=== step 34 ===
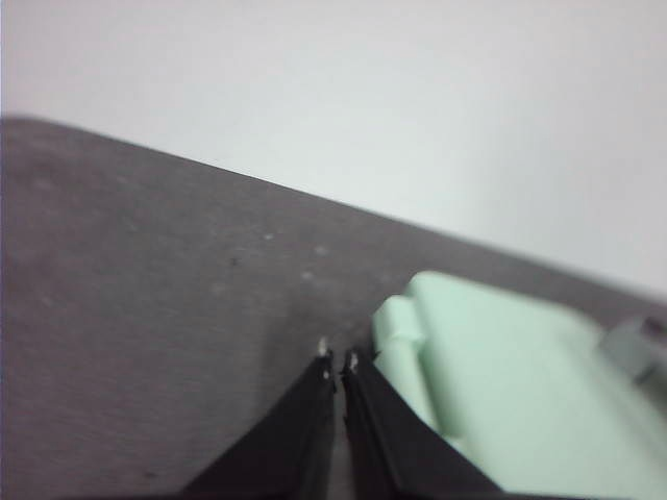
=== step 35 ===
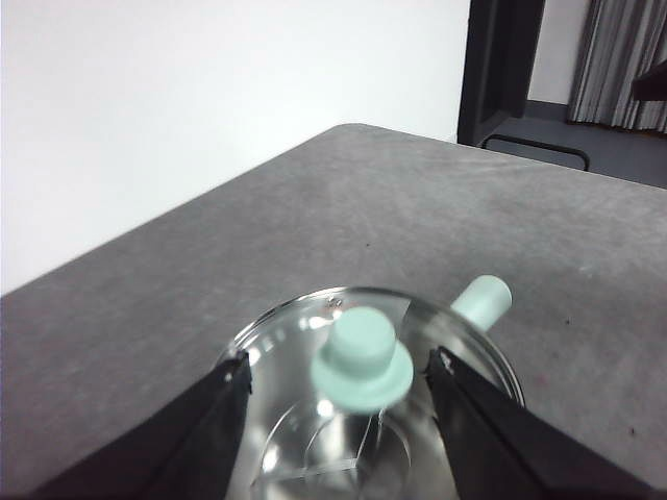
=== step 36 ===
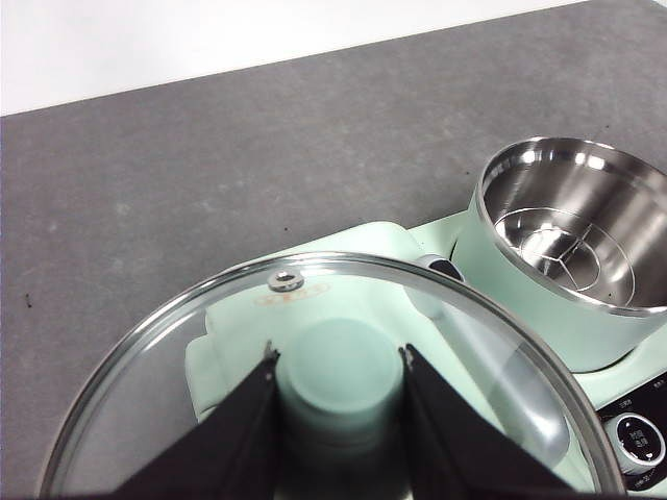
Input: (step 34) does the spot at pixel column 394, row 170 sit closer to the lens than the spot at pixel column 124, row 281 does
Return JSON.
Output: {"answer": false}
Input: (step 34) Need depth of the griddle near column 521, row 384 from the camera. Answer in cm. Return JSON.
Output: {"answer_cm": 26.8}
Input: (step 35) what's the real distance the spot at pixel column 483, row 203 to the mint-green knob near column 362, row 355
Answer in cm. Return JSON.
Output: {"answer_cm": 53.3}
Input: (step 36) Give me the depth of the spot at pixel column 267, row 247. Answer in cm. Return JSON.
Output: {"answer_cm": 46.0}
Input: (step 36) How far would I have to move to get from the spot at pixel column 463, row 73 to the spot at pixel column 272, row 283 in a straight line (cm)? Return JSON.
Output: {"answer_cm": 60.7}
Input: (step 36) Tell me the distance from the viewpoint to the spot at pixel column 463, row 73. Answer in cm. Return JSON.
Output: {"answer_cm": 67.3}
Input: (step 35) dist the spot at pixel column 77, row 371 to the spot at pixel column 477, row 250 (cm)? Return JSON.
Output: {"answer_cm": 45.9}
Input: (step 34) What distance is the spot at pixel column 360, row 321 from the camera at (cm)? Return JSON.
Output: {"answer_cm": 44.3}
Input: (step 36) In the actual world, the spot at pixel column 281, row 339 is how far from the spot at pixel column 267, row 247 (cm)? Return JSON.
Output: {"answer_cm": 31.1}
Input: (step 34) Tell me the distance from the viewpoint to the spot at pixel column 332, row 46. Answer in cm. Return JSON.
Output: {"answer_cm": 63.1}
